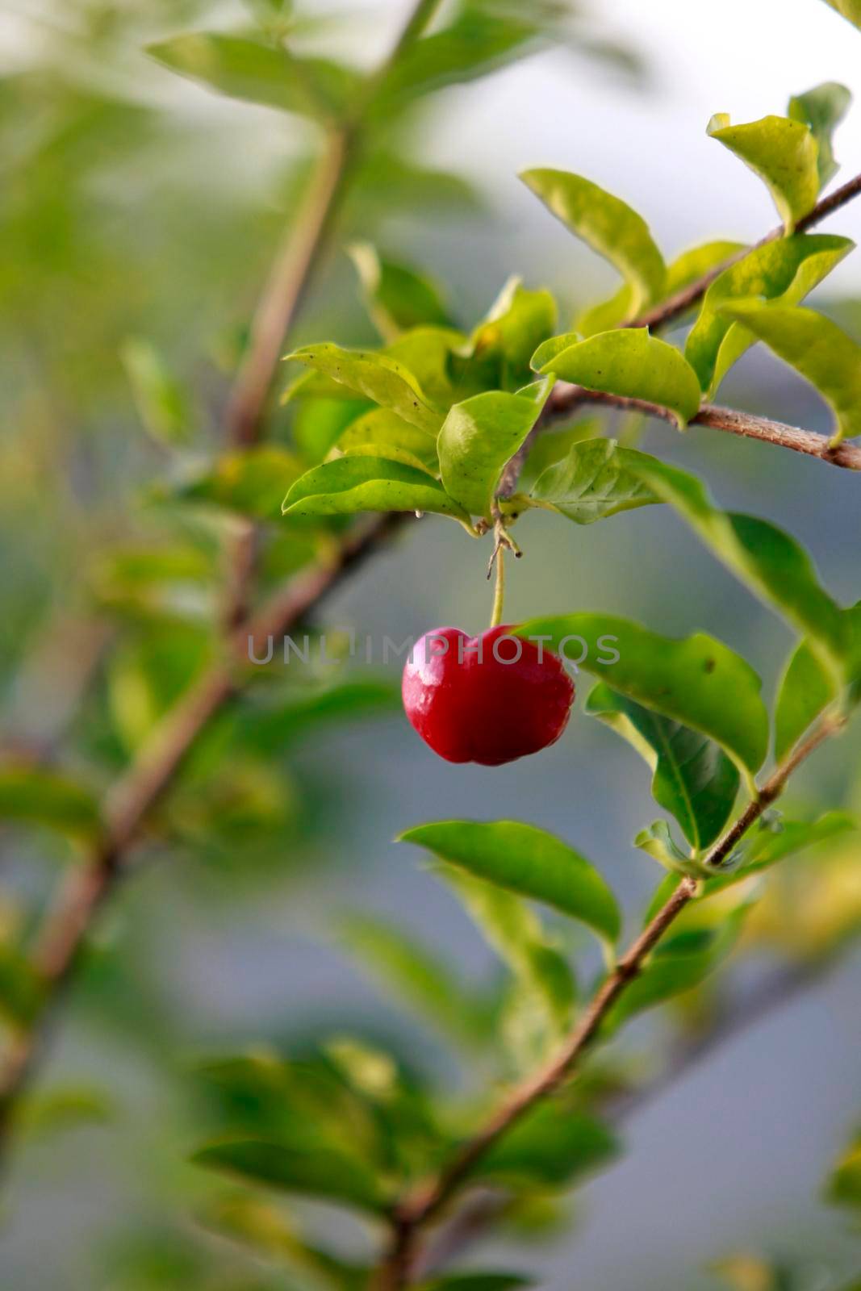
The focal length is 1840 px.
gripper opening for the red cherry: 2 centimetres.
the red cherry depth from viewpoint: 22 centimetres.
